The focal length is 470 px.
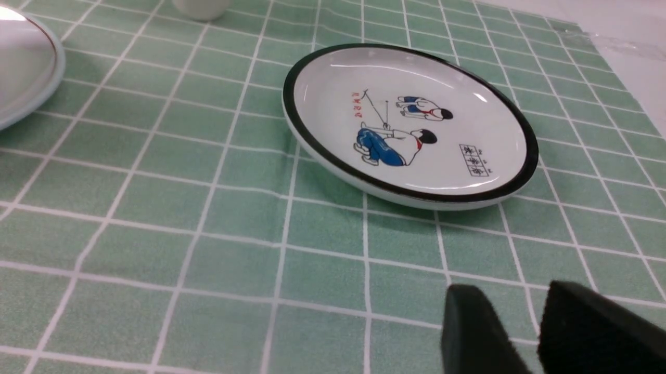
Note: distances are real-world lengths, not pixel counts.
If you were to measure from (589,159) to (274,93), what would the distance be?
0.268m

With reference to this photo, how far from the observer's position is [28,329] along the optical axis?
208mm

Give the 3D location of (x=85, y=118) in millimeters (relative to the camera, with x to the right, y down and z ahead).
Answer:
(-168, -51, 310)

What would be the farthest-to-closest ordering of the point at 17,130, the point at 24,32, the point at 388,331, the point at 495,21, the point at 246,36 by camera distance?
the point at 495,21 > the point at 246,36 > the point at 24,32 > the point at 17,130 > the point at 388,331

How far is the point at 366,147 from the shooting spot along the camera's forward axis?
0.340 m

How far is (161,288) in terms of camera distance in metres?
0.235

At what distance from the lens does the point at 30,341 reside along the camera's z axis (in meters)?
0.205

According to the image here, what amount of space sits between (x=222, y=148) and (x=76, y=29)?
0.590 ft

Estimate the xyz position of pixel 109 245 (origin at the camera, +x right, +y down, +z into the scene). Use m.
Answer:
(-0.121, 0.026, 0.246)

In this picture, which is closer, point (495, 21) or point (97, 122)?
point (97, 122)

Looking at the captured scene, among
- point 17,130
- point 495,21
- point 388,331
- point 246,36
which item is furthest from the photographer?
point 495,21

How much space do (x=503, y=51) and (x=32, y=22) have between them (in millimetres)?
437

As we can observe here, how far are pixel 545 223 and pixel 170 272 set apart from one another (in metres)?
0.247

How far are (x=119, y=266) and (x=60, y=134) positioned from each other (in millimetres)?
112

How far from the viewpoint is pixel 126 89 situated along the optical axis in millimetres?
341

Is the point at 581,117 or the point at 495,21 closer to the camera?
the point at 581,117

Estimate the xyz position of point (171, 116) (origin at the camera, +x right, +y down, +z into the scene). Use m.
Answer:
(-0.119, -0.056, 0.331)

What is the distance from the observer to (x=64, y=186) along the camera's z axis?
26.8 cm

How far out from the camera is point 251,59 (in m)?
0.403

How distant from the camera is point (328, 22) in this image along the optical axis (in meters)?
0.480

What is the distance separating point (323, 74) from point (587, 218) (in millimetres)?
228

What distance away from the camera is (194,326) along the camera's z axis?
22.4 centimetres
